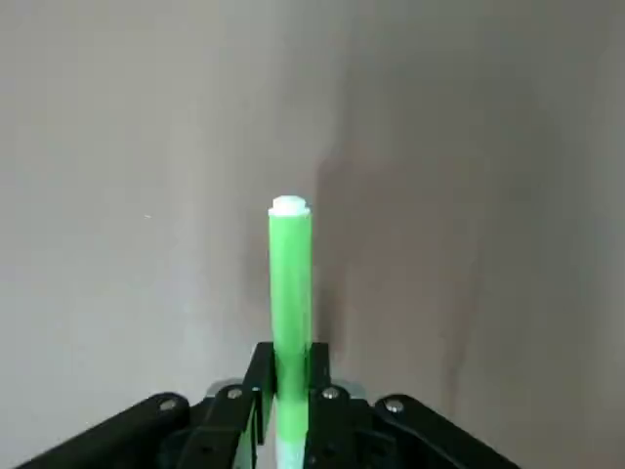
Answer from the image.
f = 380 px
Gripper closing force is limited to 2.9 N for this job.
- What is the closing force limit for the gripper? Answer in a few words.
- 2.9 N
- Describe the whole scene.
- A black two-fingered gripper reaches in from the bottom of the view and holds a bright green, marker-like stick upright, with a white tip at its top. Behind it is a plain greyish surface with soft shadows and faint reflections, and nothing else stands out.
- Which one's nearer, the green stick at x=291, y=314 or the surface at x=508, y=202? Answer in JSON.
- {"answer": "green stick at x=291, y=314"}
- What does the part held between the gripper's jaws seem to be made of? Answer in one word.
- Plastic
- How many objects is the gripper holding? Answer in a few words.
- Just one
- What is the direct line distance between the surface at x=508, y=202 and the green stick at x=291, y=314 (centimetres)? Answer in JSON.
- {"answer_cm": 13.1}
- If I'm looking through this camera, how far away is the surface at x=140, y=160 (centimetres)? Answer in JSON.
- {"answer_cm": 19.9}
